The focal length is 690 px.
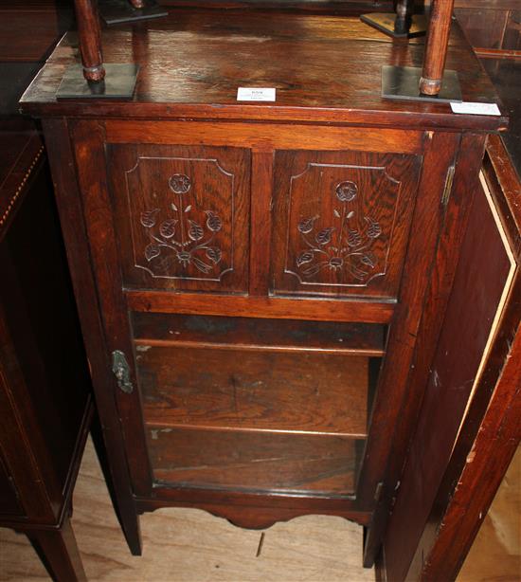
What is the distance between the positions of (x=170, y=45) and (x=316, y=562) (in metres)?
1.18

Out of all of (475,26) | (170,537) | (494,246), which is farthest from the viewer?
(170,537)

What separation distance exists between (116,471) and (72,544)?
18 cm

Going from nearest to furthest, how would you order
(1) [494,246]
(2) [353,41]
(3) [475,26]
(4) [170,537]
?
(1) [494,246]
(2) [353,41]
(3) [475,26]
(4) [170,537]

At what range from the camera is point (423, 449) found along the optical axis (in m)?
1.15

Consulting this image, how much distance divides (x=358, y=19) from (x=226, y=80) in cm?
32

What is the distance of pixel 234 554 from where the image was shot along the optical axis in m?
1.60

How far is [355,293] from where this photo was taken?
3.38ft

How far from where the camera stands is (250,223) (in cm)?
95

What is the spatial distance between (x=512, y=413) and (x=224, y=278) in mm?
439

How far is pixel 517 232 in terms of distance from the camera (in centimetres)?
75

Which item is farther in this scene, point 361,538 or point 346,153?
point 361,538

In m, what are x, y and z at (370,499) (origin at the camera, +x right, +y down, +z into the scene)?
(0.22, 0.41, 1.35)

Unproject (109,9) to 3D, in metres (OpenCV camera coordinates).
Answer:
(-0.23, -0.43, 1.05)

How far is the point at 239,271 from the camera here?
1013mm

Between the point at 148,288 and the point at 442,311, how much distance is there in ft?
1.45

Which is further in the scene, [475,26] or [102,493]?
[102,493]

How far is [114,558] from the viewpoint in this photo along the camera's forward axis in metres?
1.58

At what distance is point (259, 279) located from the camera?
1015mm

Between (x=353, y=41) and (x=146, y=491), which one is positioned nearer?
(x=353, y=41)

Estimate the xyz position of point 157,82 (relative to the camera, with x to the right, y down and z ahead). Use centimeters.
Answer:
(-13, -26, 86)

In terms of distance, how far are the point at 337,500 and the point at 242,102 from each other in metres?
0.87

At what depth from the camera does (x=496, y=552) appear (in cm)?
149
